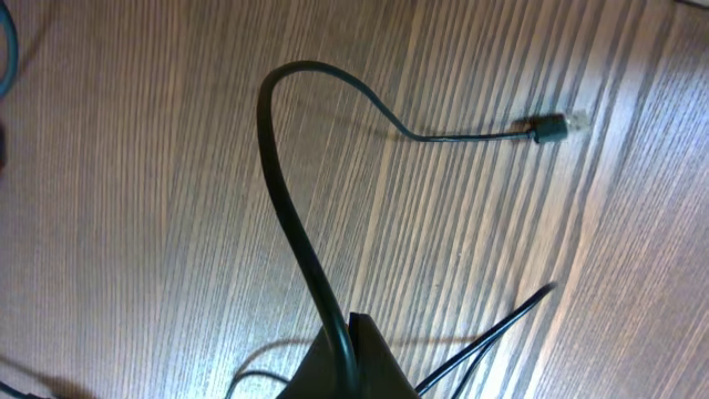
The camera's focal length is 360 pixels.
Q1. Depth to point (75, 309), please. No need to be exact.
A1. 0.23 metres

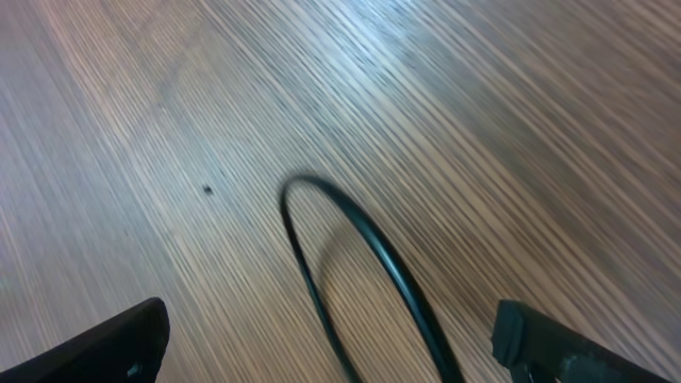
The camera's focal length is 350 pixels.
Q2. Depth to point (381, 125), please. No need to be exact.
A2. 0.13 metres

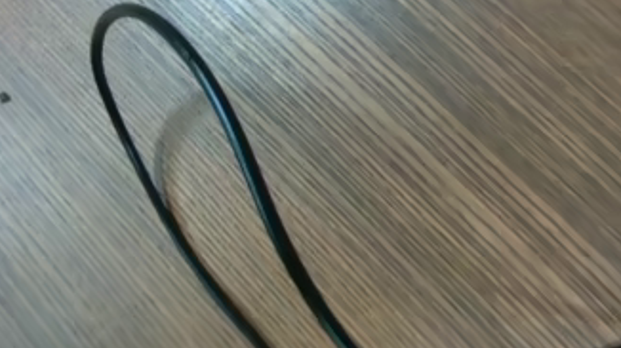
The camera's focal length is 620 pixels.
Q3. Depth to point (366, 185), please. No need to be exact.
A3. 0.19 metres

